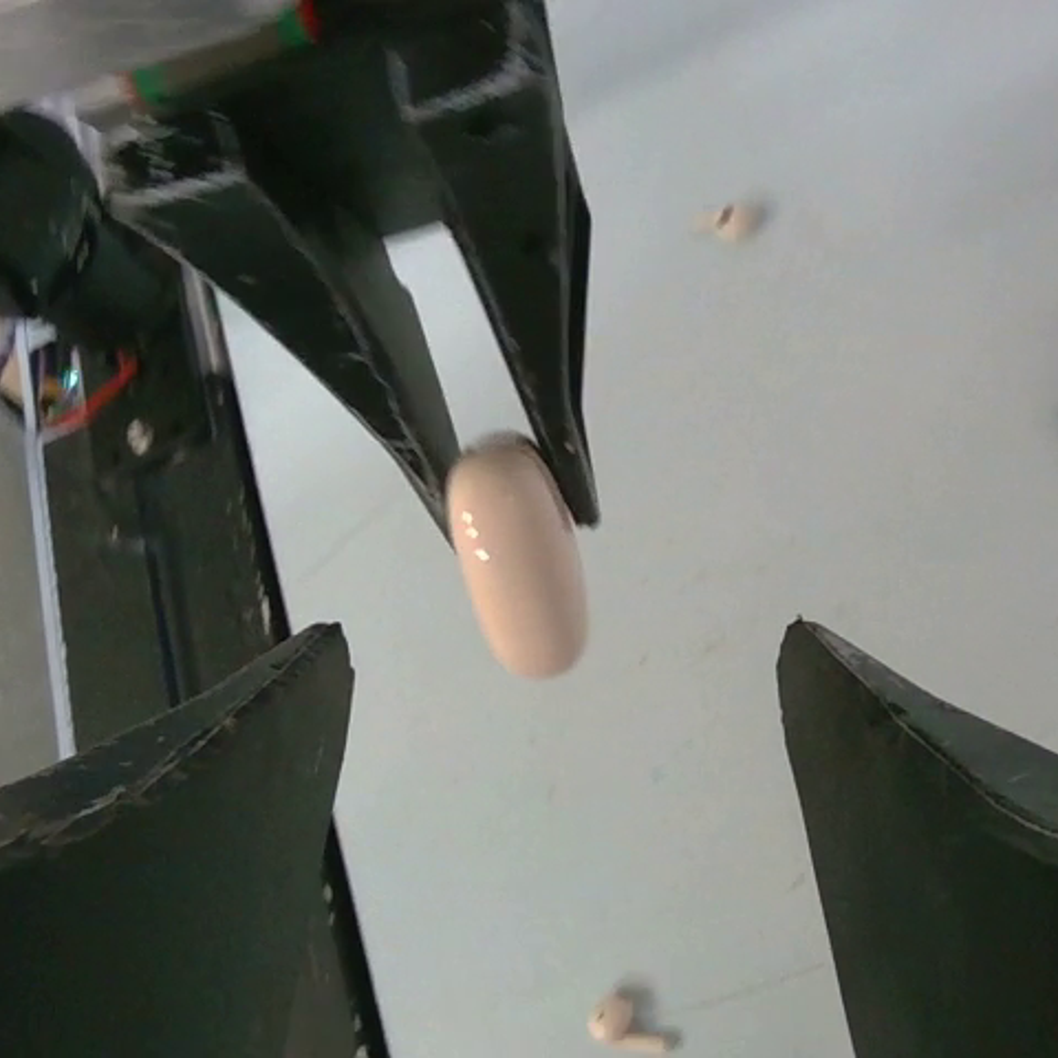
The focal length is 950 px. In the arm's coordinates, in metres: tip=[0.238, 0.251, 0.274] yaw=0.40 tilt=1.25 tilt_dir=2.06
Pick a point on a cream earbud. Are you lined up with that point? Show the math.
Cream earbud: pixel (616, 1012)
Going straight down, the gripper lands at: (728, 787)
Error right in the picture ≈ -0.048 m
Error up in the picture ≈ -0.085 m
Picture right, in the arm's axes = (cos(yaw), sin(yaw)) = (cos(0.40), sin(0.40)) = (0.921, 0.389)
Picture up, in the arm's axes = (-sin(yaw), cos(yaw)) = (-0.389, 0.921)
Move = error right * picture right + error up * picture up = -0.048 * (0.921, 0.389) + (-0.085) * (-0.389, 0.921) = (-0.011, -0.097) m
Target = tip + move = (0.238, 0.251) + (-0.011, -0.097) = (0.227, 0.154) m
Distance to move = sqrt((-0.011)^2 + (-0.097)^2) = 0.098 m
Lined up (within 0.02 m)? 0.098 >= 0.02, so no
